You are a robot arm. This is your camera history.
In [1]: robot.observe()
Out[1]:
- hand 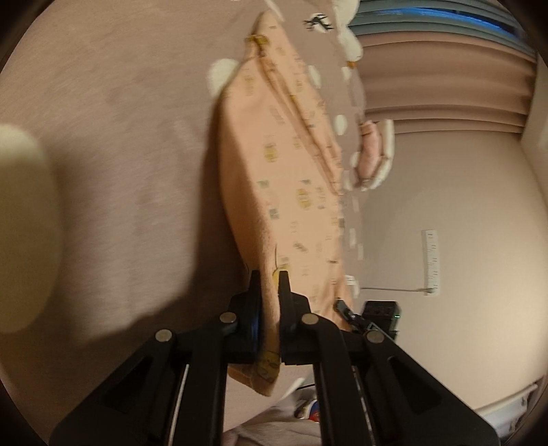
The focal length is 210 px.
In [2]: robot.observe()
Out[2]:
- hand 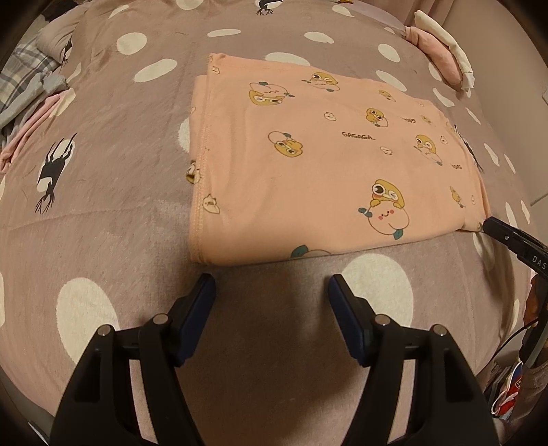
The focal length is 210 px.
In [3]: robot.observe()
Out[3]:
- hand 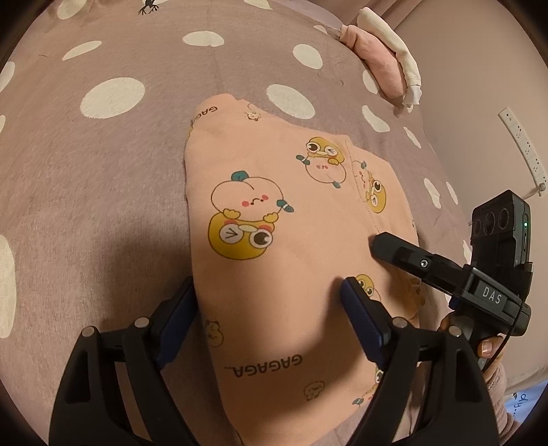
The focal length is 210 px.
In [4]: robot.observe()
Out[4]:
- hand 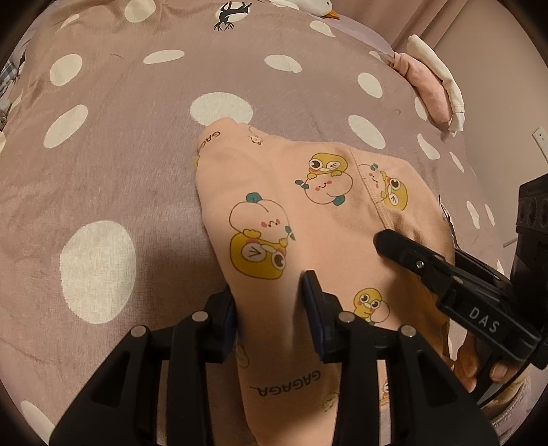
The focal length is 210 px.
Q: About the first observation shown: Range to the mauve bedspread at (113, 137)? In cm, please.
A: 7.5
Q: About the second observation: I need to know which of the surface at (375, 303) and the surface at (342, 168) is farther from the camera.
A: surface at (342, 168)
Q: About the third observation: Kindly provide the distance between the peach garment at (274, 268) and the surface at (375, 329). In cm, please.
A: 5.5
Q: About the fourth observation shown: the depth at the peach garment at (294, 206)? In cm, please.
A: 13.9
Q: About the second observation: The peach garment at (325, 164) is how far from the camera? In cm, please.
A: 14.4
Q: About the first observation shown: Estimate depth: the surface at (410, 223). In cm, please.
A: 117.5
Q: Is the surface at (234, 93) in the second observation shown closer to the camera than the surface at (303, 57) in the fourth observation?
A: yes
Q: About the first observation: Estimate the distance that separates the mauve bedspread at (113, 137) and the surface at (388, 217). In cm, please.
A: 145.9
